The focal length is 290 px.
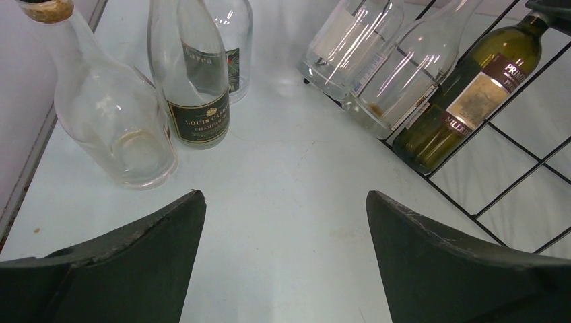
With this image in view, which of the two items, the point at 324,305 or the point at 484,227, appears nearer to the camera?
the point at 324,305

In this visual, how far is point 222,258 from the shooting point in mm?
354

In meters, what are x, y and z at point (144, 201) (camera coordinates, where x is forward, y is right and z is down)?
(0.369, -0.184, 0.051)

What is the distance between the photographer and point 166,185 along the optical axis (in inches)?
15.10

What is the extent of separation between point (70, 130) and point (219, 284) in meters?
0.224

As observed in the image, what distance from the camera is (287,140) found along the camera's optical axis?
444 millimetres

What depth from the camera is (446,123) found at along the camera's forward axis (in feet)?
1.245

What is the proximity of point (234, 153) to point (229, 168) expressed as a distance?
25mm

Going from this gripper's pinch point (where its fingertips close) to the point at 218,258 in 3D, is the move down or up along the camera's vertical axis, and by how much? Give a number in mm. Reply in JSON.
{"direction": "down", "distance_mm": 101}

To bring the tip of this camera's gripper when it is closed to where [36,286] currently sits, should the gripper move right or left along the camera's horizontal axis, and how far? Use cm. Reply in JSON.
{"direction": "left", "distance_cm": 4.2}

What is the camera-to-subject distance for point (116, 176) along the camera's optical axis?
0.340 metres

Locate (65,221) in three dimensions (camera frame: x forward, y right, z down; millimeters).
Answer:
(345, -267, 71)

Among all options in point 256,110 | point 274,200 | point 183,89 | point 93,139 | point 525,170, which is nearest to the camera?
point 93,139

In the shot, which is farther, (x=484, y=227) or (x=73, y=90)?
(x=484, y=227)

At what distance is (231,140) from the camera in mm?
430

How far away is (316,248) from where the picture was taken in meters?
0.377

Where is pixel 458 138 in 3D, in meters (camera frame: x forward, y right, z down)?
(0.388, 0.231, -0.032)

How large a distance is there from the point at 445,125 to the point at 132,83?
0.372m

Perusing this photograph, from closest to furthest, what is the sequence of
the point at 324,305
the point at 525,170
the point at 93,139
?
the point at 93,139, the point at 324,305, the point at 525,170

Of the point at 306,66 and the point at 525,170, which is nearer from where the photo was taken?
the point at 306,66

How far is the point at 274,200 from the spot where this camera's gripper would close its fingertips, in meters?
0.251

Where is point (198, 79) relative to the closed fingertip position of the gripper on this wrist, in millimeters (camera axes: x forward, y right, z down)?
(150, -90, -103)

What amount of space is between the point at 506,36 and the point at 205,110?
1.248ft

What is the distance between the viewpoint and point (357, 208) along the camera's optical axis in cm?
41.2

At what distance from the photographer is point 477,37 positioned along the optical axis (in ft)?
2.135

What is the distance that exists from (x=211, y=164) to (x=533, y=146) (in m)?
0.567

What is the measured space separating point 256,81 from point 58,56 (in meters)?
0.308
